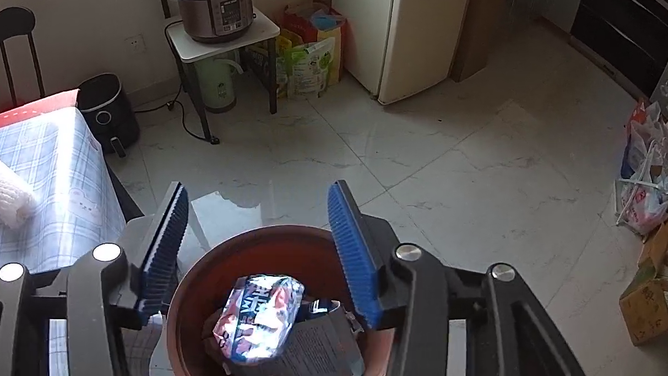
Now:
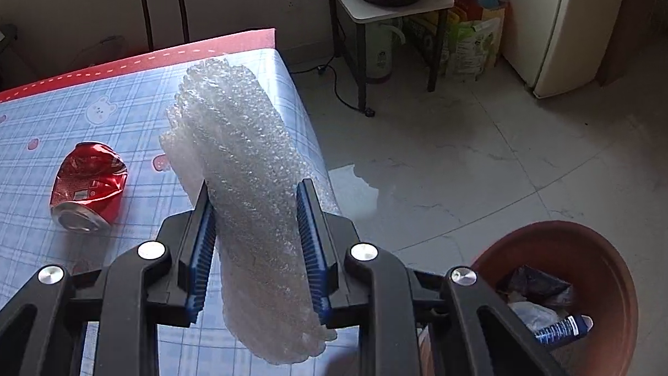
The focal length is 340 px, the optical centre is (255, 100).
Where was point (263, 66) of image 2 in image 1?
[65, 122]
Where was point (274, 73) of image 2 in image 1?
[73, 128]
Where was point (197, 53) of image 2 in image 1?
[25, 114]
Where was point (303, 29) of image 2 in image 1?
[152, 69]
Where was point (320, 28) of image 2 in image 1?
[166, 67]
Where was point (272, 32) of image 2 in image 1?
[76, 92]
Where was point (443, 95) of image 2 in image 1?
[286, 115]
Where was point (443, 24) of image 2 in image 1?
[272, 52]
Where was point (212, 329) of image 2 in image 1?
hidden
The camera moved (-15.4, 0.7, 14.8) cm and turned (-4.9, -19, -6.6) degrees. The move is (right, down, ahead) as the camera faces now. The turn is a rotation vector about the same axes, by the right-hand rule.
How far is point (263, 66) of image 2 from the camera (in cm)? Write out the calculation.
Same point in image 1: (65, 122)
Lens distortion: too large to triangulate
Estimated depth ~ 45.3 cm
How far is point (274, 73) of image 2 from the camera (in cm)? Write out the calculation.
Same point in image 1: (73, 128)
Lens distortion: too large to triangulate
Estimated depth ~ 44.0 cm
